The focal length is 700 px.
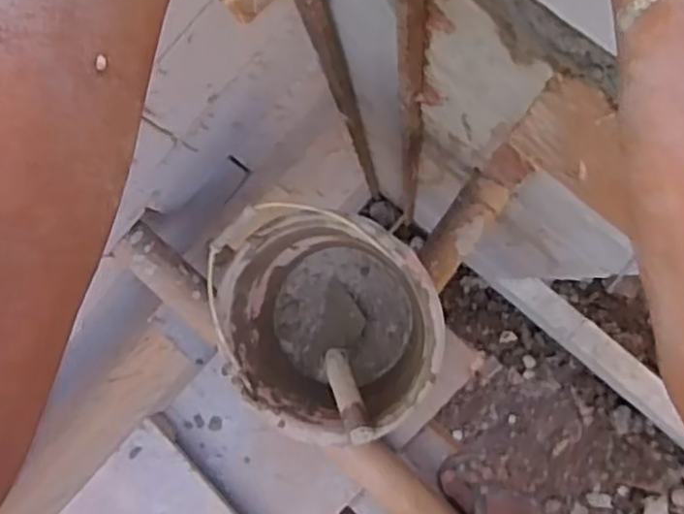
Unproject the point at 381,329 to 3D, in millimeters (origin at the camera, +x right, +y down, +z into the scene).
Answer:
(56, 106, 1055)

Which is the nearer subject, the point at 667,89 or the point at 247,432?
the point at 667,89

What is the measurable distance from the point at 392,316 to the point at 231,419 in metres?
0.336

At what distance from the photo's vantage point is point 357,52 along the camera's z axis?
137.1 cm

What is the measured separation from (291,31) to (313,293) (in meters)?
0.390

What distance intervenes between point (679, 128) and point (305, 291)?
2.791 ft

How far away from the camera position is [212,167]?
3.818 feet

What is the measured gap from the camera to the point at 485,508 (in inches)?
42.98

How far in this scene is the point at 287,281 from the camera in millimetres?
1065

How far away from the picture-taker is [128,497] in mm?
1123

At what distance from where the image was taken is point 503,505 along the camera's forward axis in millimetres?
1096

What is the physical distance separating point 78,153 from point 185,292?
3.119 ft

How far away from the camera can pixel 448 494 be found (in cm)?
111.4

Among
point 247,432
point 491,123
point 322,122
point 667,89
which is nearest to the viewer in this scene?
point 667,89

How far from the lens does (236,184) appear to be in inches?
53.94

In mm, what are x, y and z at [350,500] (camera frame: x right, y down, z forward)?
(10, 377, 1118)

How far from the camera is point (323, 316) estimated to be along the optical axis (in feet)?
3.478

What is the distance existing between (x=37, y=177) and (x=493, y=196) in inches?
43.73

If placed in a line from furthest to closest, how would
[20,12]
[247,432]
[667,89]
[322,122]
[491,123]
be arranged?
[322,122]
[247,432]
[491,123]
[667,89]
[20,12]

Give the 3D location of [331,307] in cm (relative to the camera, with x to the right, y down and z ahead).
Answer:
(-1.8, 7.5, 105.4)

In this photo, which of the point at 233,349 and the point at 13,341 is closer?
the point at 13,341

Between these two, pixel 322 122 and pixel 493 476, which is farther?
pixel 322 122

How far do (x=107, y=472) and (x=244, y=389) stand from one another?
0.359 meters
